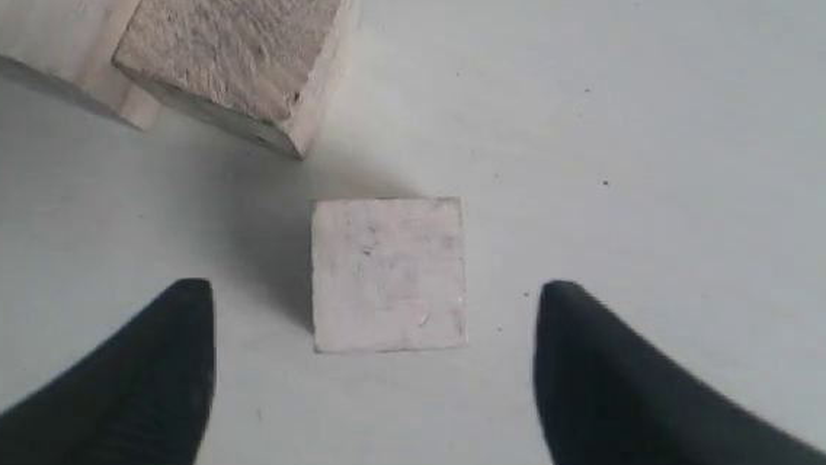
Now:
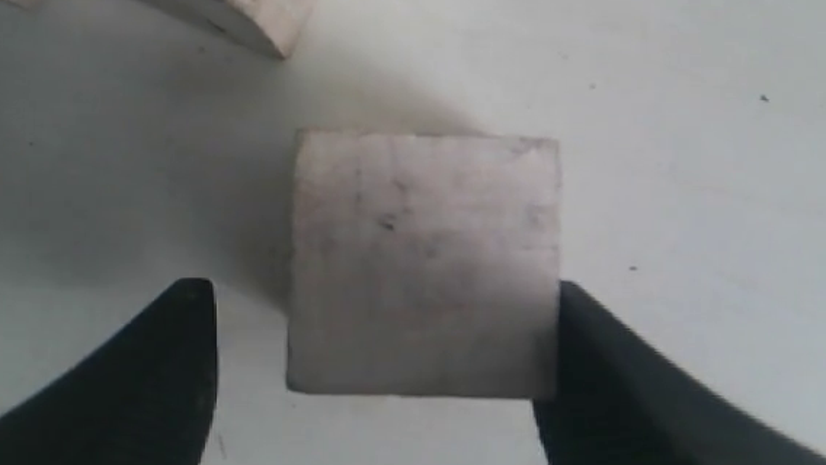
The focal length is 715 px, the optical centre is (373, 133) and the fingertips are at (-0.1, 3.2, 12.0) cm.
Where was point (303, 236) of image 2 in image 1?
[318, 262]
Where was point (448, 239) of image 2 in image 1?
[401, 257]
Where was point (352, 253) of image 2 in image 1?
[347, 269]
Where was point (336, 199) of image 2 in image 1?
[336, 239]
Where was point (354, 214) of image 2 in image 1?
[346, 247]
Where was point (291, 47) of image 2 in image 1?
[306, 152]
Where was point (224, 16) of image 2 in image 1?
[271, 135]
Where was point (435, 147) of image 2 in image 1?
[390, 205]
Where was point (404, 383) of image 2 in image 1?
[382, 342]
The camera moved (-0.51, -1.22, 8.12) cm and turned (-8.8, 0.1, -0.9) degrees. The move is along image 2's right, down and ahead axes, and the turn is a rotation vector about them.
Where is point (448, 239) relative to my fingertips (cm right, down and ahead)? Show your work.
Same point in image 1: (401, 257)
Lens distortion: small
Corrected for the turn = (401, 257) rotated by (8.8, -0.1, 0.9) degrees = (398, 146)
Disparity in y = 146 - 239 = -93 px
Pixels from centre = 146 - 133 = 13 px
Depth = (focal length * move down - pixels from centre * move ahead) / disparity = (715 * (-1.22) - 13 * 8.12) / (-93) = (-872.3 - 105.56) / (-93) = -977.86 / (-93) = 10.5 cm
Right of the camera = (x - centre x) * depth / focal length = (448 - 373) * 10.5 / 715 = 1.1 cm
Down from the camera = (y - centre y) * depth / focal length = (239 - 133) * 10.5 / 715 = 1.6 cm
Offset = (right, down, depth) - fingertips = (1.1, 1.6, 10.5) - (-0.1, 3.2, 12.0) = (1.2, -1.6, -1.5) cm
Between the fingers? no
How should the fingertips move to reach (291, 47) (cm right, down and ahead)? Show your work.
Same point in image 1: (306, 152)
Lens distortion: small
Corrected for the turn = (306, 152) rotated by (8.8, -0.1, 0.9) degrees = (305, 41)
Disparity in x = 305 - 291 = 14 px
Pixels from centre = 305 - 373 = -68 px
Depth = (focal length * move right - pixels from centre * move ahead) / disparity = (715 * (-0.51) - (-68) * 8.12) / 14 = (-364.65 - (-552.16)) / 14 = 187.51 / 14 = 13.4 cm
Right of the camera = (x - centre x) * depth / focal length = (291 - 373) * 13.4 / 715 = -1.5 cm
Down from the camera = (y - centre y) * depth / focal length = (47 - 133) * 13.4 / 715 = -1.6 cm
Offset = (right, down, depth) - fingertips = (-1.5, -1.6, 13.4) - (-0.1, 3.2, 12.0) = (-1.4, -4.8, 1.4) cm
Between the fingers? no
